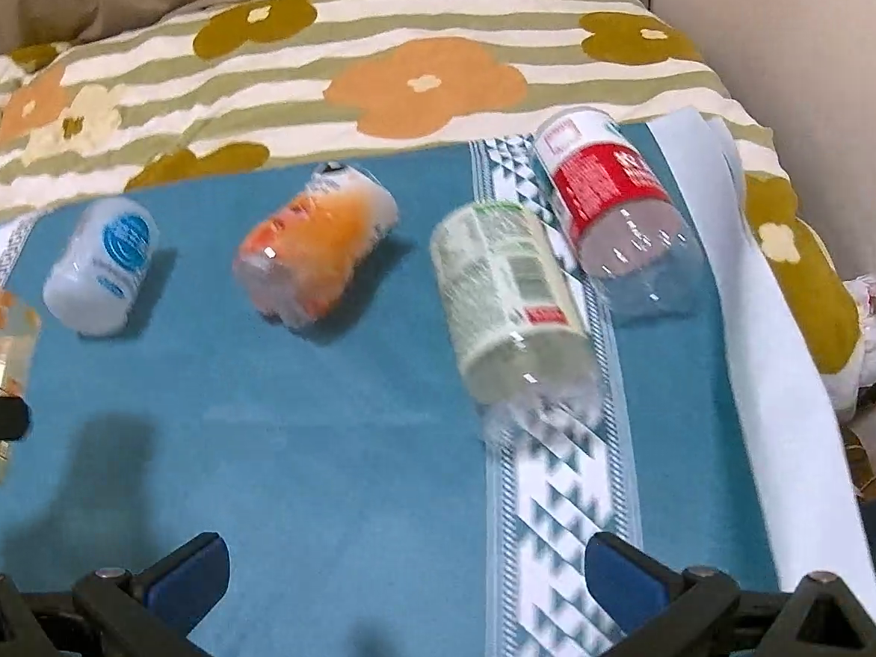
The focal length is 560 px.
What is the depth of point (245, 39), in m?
0.841
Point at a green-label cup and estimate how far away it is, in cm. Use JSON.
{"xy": [507, 306], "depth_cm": 22.5}
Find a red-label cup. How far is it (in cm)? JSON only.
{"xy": [611, 194], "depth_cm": 25.5}
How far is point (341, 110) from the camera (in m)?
0.704
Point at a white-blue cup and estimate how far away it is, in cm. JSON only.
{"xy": [107, 273], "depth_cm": 29.1}
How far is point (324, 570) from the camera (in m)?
0.245
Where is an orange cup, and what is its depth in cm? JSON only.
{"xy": [316, 247], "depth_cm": 27.0}
